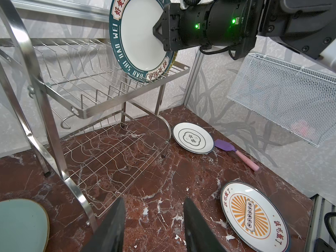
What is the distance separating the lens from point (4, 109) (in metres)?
0.372

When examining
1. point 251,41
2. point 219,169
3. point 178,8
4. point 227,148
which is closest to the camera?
point 251,41

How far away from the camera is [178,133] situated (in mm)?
689

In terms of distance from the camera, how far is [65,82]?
447 mm

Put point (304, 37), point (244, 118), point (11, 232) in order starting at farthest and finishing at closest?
point (244, 118), point (11, 232), point (304, 37)

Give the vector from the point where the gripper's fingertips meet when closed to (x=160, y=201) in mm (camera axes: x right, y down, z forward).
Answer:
(-15, 165, 336)

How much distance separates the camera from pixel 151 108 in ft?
2.651

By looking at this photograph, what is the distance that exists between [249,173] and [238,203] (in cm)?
17.3

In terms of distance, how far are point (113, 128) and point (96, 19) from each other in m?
0.374

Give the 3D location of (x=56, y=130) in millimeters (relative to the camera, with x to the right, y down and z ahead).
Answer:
(-165, 5, 194)

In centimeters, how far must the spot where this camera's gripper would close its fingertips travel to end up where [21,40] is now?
19.1

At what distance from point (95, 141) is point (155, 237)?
1.207ft

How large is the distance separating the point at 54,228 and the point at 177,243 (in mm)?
299

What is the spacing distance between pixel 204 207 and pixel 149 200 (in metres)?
0.173

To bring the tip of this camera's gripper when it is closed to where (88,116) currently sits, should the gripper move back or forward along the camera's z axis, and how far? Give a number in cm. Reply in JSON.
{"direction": "forward", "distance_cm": 5.7}

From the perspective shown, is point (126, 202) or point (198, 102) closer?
point (126, 202)

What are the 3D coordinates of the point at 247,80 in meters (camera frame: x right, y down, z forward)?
(0.338, -0.184, 0.637)

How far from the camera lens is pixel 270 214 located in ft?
1.592

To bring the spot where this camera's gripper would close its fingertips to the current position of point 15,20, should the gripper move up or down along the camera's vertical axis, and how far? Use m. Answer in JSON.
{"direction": "up", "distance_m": 0.145}

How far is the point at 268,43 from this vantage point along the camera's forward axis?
2.031 feet

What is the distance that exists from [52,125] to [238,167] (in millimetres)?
662

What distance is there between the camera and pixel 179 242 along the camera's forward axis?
0.365m

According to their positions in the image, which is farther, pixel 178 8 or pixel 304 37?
pixel 178 8

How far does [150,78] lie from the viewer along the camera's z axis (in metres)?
0.347

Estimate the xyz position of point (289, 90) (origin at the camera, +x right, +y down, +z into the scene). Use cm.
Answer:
(44.9, -12.5, 56.8)

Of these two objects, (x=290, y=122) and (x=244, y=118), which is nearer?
(x=290, y=122)

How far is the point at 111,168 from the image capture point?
1.536 feet
